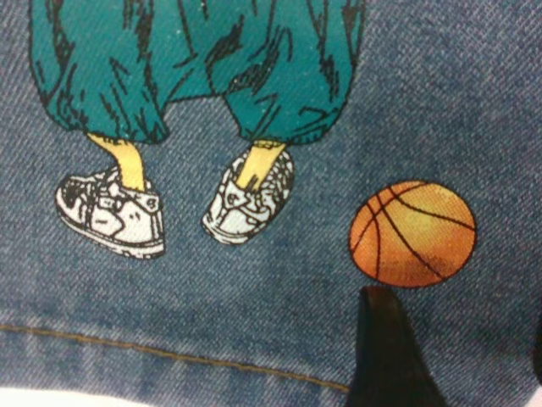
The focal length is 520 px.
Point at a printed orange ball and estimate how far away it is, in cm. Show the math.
Location: (412, 233)
Endpoints: (350, 234), (476, 234)
Apparent size = 476 − 350 = 126 px
Physical size ≈ 2.8 cm
Distance = focal length × physical size / apparent size = 520 × 2.8 / 126 = 11.6 cm
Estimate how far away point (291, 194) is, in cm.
11.7
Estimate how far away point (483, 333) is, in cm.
12.6
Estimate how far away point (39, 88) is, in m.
0.107
